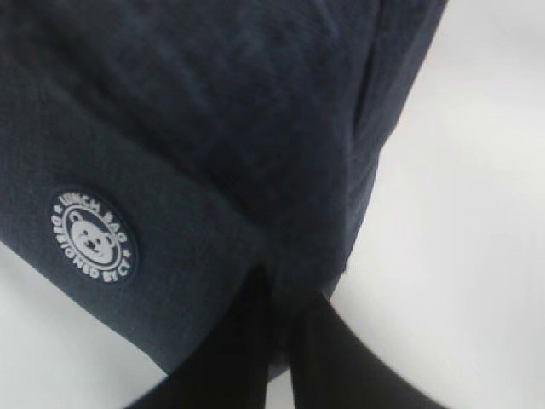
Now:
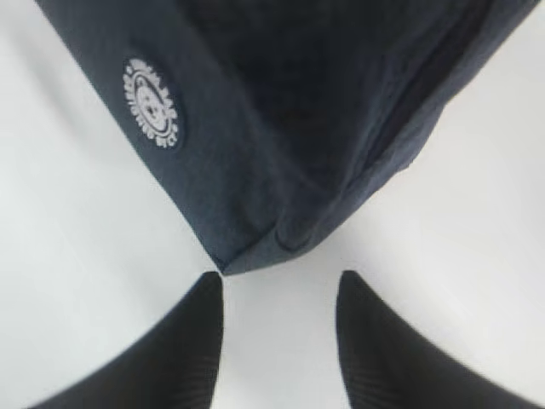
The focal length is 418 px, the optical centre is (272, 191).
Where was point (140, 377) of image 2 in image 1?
on the gripper
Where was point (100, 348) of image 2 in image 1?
out of view
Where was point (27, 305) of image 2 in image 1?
out of view
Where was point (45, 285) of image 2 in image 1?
out of view
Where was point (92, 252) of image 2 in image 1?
out of view
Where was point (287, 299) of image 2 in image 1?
out of view
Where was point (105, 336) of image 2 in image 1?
out of view
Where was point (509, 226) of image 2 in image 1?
[471, 347]
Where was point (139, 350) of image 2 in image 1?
on the gripper
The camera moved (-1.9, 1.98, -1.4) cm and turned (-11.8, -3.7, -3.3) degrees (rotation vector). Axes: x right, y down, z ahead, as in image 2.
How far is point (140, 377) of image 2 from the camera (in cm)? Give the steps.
In image 1: it moves with the camera, so can't triangulate
Estimated depth: about 7.0 cm
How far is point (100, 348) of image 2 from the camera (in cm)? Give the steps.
In image 1: out of view, so can't triangulate
Estimated depth: about 20.5 cm
